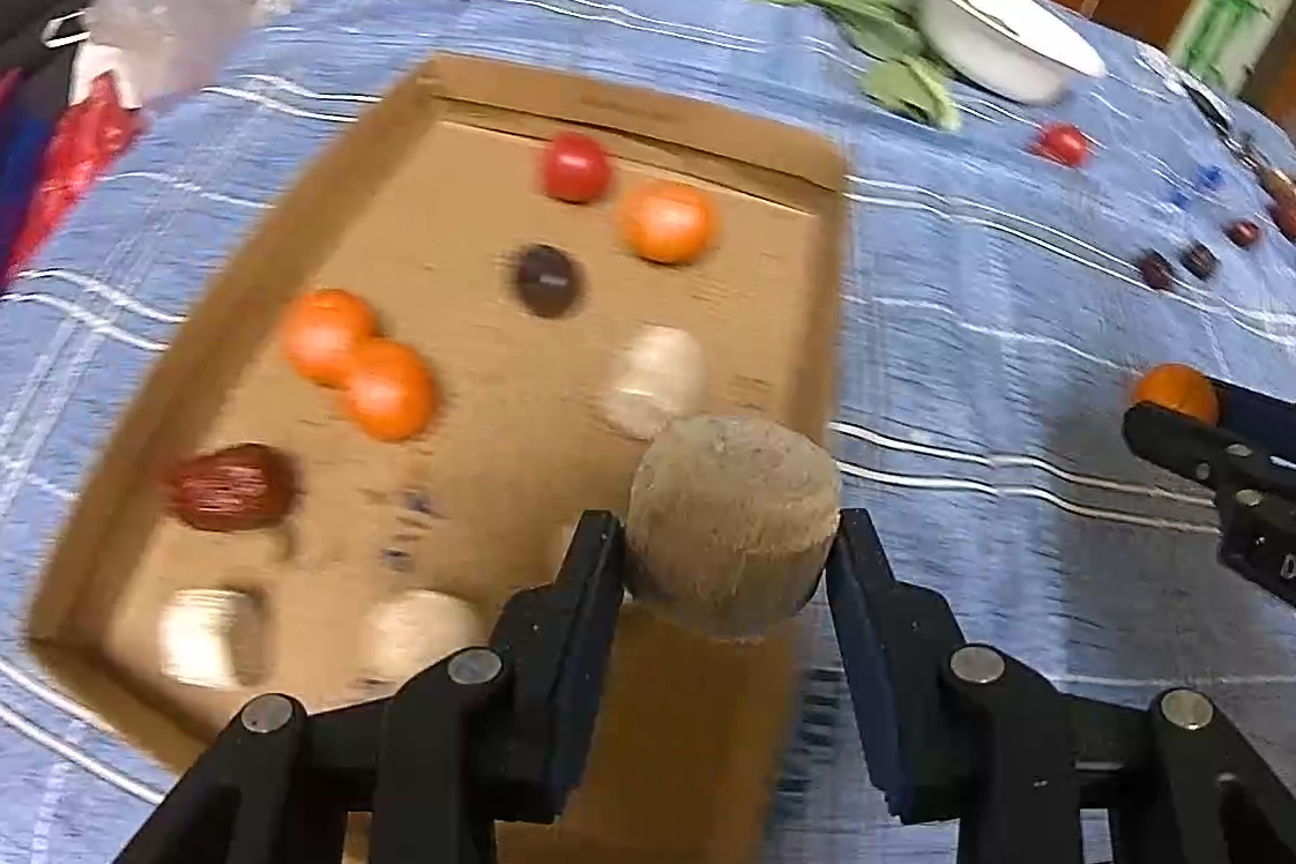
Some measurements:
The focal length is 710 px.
**Question:** In standard image coordinates, where y grows downward, which of the tomato @ (x=576, y=168) or the brown root chunk @ (x=736, y=537) has the smaller y value?
**Answer:** the tomato

**Question:** Is `depth(the brown root chunk @ (x=736, y=537)) - depth(the tomato @ (x=576, y=168))` positive or negative?
**Answer:** negative

**Question:** Taking x to grow rightward, would the offset dx = x_object - x_centre for the cardboard tray @ (x=240, y=321) be negative or positive?
**Answer:** negative

**Question:** Panning which way, right or left, would carry the cardboard tray @ (x=240, y=321) out of view before it ever reaches the centre?
**Answer:** right

**Question:** In a coordinate system for this image where y increases upward, would the brown root chunk @ (x=736, y=537) get a lower y value than the tomato @ (x=576, y=168)?
**Answer:** yes

